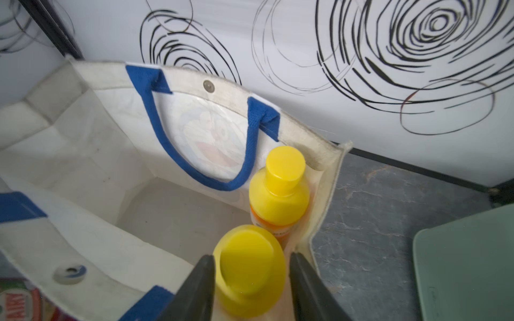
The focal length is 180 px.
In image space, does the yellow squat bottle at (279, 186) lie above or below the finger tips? Above
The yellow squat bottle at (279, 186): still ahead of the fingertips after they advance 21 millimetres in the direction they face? Yes
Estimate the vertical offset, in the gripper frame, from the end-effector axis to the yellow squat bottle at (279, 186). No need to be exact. Up by 14 millimetres
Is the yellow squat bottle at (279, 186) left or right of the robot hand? Right
